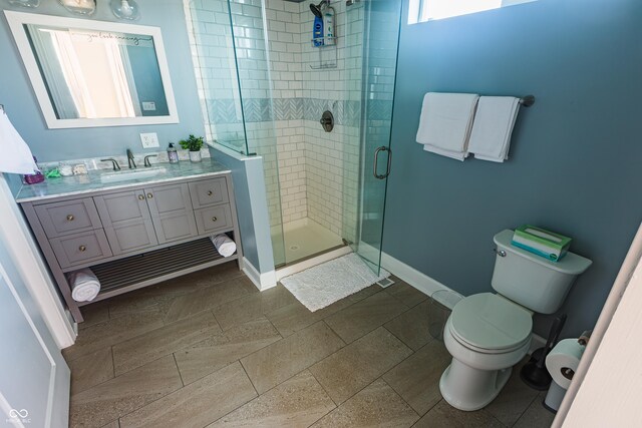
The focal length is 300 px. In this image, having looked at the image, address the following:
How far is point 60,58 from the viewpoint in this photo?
203 centimetres

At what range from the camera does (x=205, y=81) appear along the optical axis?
8.43 feet

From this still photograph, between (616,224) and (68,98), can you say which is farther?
(68,98)

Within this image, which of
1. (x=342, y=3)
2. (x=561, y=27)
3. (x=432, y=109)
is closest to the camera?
(x=561, y=27)

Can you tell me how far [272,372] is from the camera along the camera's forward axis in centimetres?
175

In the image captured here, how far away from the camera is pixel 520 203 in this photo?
169cm

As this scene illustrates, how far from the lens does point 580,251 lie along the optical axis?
150 cm

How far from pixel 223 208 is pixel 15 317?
135cm

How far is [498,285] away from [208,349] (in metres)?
1.77

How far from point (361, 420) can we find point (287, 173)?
7.96 feet

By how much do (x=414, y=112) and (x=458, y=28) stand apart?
52 cm

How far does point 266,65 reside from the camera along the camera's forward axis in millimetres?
2041

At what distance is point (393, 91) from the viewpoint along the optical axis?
213 cm

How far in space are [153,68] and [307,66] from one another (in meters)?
1.35

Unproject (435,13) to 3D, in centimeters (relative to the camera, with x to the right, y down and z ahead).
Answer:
(70, -123, 186)

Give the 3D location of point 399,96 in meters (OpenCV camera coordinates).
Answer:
(0.55, -0.82, 2.12)

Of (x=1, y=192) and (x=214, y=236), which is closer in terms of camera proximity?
(x=1, y=192)

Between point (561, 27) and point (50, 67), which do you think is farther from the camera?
point (50, 67)

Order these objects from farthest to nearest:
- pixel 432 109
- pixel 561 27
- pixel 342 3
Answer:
pixel 342 3 > pixel 432 109 > pixel 561 27

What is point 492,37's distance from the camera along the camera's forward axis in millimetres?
1583

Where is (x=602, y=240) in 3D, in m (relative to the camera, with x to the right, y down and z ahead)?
(1.32, 0.12, 1.42)

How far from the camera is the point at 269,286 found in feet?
8.08

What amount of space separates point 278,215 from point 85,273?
1.41 metres
